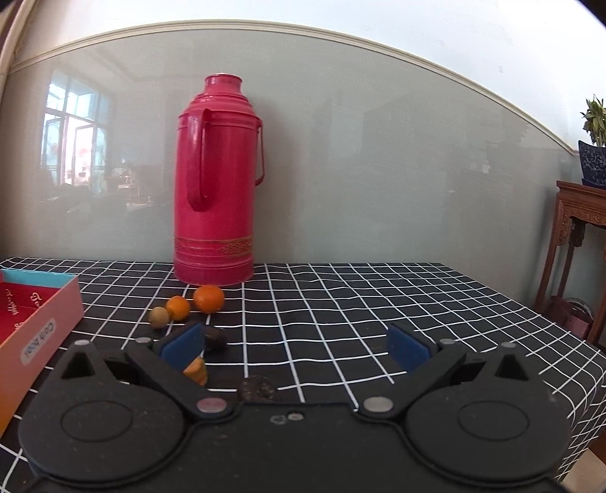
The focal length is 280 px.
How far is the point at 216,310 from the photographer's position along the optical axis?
1.138ft

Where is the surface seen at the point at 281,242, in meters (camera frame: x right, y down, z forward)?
(-0.030, -0.032, 0.597)

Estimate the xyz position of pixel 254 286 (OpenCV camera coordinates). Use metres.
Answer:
(-0.068, 0.047, 0.459)

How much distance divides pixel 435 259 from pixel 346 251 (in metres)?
0.267

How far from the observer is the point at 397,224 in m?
0.642

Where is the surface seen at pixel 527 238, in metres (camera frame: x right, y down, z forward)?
(0.845, -0.070, 0.771)

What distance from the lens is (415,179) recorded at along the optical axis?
2.047ft

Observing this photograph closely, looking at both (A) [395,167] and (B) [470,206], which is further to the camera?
(B) [470,206]

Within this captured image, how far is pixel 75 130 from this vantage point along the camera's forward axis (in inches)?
17.29

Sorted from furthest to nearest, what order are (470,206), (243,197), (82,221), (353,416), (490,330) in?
(470,206), (82,221), (243,197), (490,330), (353,416)

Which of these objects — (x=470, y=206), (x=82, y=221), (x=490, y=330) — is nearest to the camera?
(x=490, y=330)

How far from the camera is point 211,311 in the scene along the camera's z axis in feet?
1.130

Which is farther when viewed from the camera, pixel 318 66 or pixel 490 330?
pixel 318 66

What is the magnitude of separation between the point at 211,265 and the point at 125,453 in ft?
1.356

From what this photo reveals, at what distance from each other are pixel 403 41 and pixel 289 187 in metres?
0.519

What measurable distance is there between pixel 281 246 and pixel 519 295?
3.068ft

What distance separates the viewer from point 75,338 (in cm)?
24.4

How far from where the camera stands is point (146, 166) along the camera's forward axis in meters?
0.502

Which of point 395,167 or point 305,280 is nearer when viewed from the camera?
point 305,280

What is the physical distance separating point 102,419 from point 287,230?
559 millimetres

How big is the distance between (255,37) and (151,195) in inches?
16.19

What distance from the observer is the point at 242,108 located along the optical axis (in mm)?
395

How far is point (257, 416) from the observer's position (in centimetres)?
5.3
